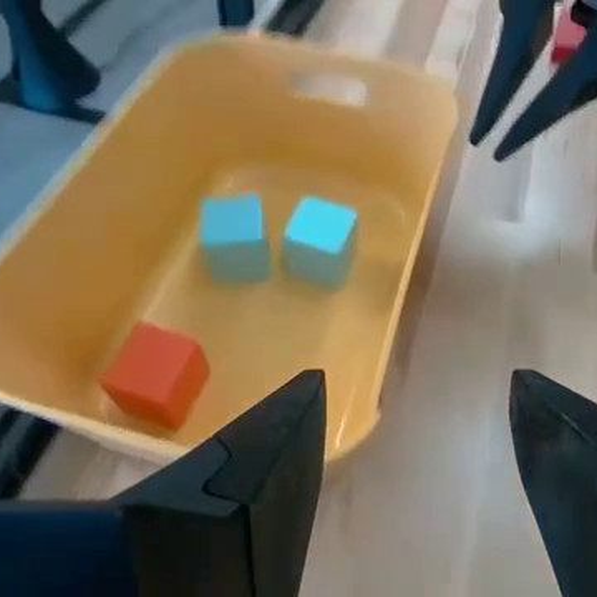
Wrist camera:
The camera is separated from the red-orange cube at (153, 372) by 22 centimetres.
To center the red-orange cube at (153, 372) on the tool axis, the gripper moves 10 centimetres left and 5 centimetres down.
